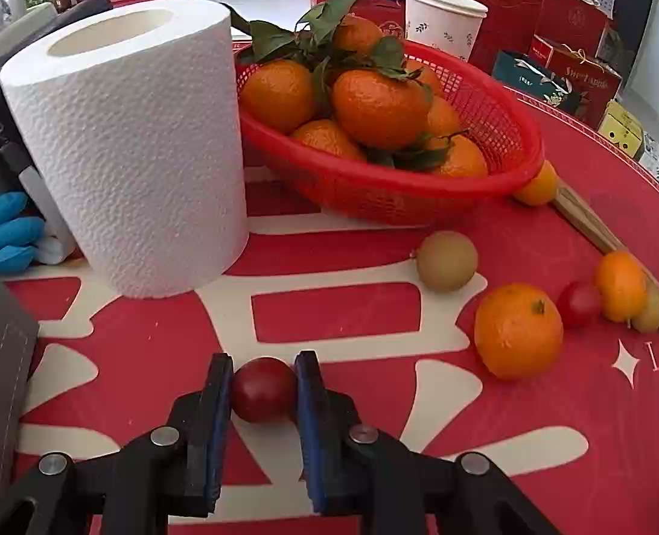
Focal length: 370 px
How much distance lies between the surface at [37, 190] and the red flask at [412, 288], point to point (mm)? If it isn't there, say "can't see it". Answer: can't see it
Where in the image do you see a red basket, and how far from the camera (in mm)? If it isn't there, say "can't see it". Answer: [391, 181], 118 millimetres
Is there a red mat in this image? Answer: Yes
